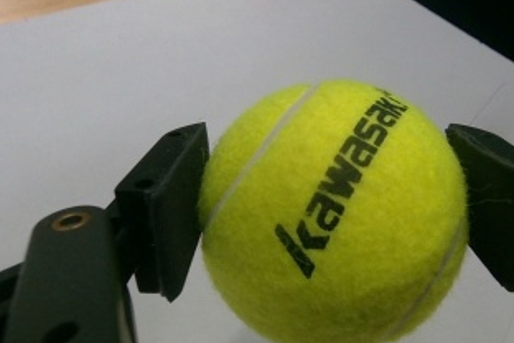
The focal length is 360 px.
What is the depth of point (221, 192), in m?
0.087
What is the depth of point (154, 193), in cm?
7.5
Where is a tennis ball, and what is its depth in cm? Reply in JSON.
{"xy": [333, 197], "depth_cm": 7.6}
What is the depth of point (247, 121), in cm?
8.9
